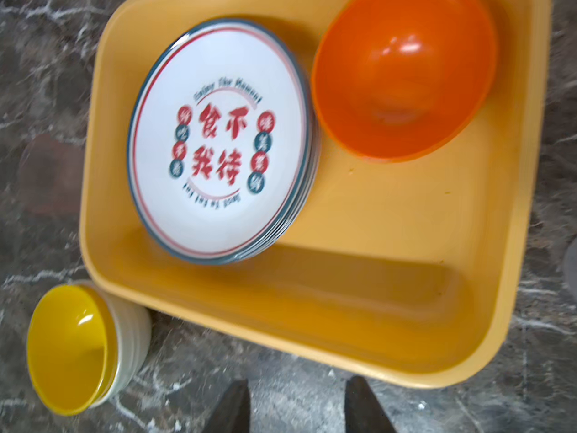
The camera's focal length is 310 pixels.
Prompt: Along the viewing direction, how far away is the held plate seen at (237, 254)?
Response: I don't see any held plate in this image.

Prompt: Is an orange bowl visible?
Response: yes

